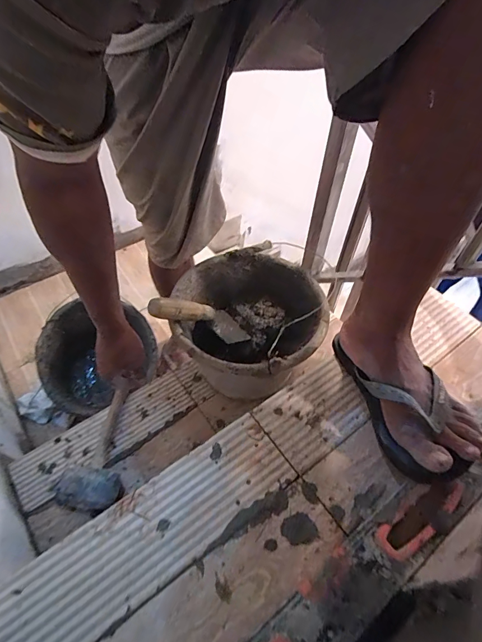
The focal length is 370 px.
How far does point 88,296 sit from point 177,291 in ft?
0.664

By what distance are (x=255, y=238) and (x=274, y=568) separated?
1653 mm

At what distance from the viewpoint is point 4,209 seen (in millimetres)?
1134

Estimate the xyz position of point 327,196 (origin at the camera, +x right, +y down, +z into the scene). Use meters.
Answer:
(0.162, -0.233, 0.689)

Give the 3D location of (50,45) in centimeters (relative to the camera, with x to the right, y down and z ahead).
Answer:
(-10.5, -15.1, 20.1)

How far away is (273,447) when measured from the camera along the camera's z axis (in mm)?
458

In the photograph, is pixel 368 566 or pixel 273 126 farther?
pixel 273 126

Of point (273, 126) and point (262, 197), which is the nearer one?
point (273, 126)

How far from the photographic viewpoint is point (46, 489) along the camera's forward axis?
0.640 m

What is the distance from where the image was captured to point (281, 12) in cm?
36.9

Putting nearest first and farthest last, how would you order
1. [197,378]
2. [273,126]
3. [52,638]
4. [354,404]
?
[52,638], [354,404], [197,378], [273,126]

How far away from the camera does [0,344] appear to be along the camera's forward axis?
44.03 inches

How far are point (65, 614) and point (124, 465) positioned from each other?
318 mm

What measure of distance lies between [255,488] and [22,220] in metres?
1.165

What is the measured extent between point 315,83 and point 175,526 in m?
0.960

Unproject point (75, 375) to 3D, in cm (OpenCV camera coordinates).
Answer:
(-46.1, 15.2, 102.0)

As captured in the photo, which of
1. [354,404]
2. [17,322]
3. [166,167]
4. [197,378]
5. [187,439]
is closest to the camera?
[354,404]

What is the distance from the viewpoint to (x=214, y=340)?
2.482ft

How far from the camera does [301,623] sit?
0.336 m

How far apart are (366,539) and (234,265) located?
519 millimetres

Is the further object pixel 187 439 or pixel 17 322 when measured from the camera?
pixel 17 322

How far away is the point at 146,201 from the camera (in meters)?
0.635

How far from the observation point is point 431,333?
1.913 feet
